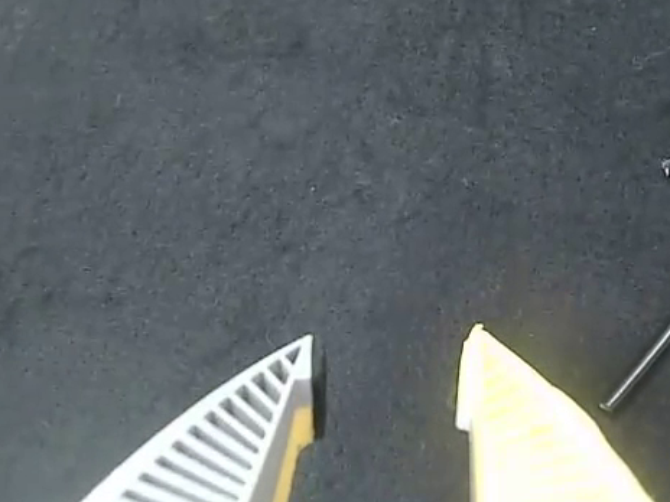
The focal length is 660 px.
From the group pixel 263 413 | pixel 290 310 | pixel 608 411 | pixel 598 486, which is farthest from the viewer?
pixel 290 310

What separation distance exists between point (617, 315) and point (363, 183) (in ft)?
0.262

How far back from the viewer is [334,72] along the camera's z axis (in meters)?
0.212

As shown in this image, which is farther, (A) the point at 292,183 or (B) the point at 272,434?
(A) the point at 292,183

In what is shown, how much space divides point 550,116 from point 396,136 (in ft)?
0.152

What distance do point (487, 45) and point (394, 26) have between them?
0.101 feet

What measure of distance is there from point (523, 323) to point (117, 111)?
0.146 meters

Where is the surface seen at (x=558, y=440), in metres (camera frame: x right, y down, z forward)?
(0.033, 0.028, 0.096)

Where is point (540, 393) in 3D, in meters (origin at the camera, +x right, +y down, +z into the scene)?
(0.034, 0.023, 0.107)

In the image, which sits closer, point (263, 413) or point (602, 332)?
point (263, 413)

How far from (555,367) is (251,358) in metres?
0.082

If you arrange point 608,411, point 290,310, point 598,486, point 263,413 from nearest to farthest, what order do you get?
1. point 598,486
2. point 263,413
3. point 608,411
4. point 290,310

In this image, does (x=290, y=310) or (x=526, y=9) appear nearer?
(x=290, y=310)

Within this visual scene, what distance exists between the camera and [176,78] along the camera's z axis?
22.1cm

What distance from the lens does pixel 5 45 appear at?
237 millimetres

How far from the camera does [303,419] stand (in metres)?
0.116

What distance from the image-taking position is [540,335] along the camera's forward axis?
174 mm

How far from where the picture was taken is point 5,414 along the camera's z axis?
191mm

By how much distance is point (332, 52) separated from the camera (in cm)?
21.4

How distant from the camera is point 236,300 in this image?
19.1cm

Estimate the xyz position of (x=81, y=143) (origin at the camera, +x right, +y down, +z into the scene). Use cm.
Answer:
(-8.3, -3.5, 21.8)

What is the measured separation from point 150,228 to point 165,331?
1.31 inches

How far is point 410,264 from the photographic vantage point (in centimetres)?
18.6
